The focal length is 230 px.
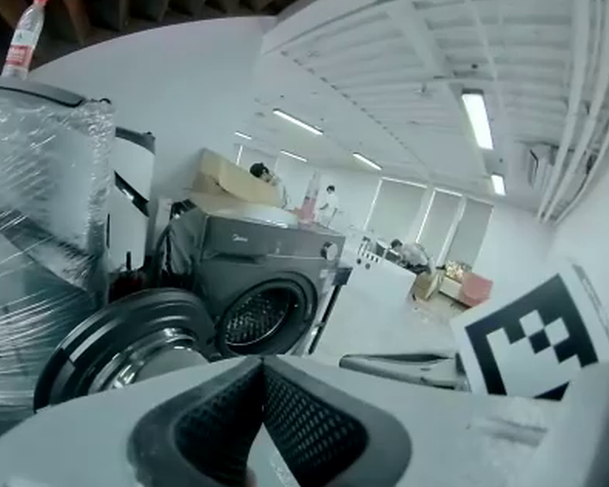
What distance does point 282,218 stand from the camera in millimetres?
883

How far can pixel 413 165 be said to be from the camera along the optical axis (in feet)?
17.591

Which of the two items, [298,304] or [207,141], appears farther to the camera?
[207,141]

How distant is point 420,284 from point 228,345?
4.795 meters

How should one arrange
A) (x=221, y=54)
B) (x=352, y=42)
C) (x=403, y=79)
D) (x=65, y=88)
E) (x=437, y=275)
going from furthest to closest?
(x=437, y=275)
(x=403, y=79)
(x=352, y=42)
(x=221, y=54)
(x=65, y=88)

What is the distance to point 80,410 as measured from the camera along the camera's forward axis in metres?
0.044

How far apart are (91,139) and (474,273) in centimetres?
611.5

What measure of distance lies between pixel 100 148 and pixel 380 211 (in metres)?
6.543

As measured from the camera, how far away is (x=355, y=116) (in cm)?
377.3

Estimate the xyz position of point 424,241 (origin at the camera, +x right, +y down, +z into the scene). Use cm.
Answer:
(301.9, -5.4, 570.9)

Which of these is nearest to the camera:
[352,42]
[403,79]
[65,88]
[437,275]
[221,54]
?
[65,88]

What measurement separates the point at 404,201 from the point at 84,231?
652.8 cm

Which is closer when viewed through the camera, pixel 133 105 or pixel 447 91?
pixel 133 105

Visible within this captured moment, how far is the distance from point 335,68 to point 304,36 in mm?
971

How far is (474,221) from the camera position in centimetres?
508.3

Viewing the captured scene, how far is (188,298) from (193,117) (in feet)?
5.526

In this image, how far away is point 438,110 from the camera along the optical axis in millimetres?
2719

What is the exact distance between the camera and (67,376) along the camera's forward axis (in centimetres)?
23.0

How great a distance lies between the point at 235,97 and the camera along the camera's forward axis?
5.777 feet

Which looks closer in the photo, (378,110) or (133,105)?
(133,105)

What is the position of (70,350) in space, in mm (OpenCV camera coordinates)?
(-368, 180, 241)

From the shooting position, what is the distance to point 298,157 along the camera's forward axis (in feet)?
20.752

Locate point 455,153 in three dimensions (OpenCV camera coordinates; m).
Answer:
(2.745, -1.575, 3.799)
